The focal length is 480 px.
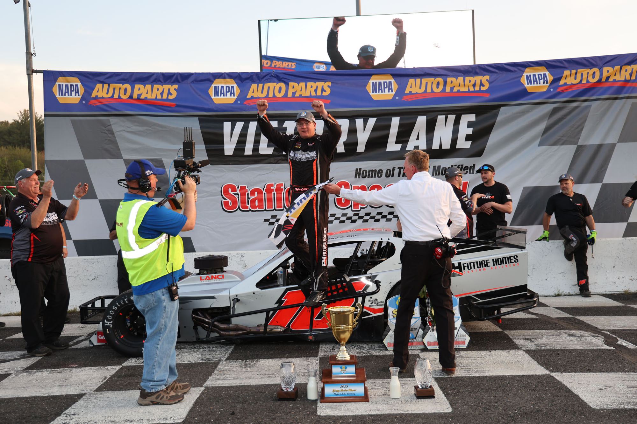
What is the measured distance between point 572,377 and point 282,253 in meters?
3.02

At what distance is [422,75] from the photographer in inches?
318

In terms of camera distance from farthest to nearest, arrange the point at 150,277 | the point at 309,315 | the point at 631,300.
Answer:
1. the point at 631,300
2. the point at 309,315
3. the point at 150,277

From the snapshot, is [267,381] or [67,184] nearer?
[267,381]

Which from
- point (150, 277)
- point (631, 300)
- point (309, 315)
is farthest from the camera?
point (631, 300)

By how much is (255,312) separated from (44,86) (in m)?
5.61

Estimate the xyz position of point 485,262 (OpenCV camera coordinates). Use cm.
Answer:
(180, 55, 516)

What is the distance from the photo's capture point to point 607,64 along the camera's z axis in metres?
8.05

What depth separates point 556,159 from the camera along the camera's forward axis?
26.7 feet

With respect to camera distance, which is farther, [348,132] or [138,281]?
[348,132]

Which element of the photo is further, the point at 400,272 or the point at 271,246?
the point at 271,246

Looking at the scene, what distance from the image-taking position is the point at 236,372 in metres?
4.40

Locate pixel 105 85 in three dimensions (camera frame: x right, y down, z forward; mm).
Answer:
(-3477, -2070, 7852)

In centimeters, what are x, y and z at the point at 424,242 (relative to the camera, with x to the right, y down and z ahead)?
(89, 26, 405)

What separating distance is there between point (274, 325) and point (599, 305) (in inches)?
194

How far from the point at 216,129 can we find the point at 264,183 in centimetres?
119

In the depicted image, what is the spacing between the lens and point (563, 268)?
7.91 metres

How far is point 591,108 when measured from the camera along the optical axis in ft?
26.6

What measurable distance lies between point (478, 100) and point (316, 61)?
9.16m

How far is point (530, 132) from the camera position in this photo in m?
8.12

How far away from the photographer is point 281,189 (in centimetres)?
804

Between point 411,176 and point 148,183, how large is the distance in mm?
2242

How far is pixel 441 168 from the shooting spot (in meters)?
8.06
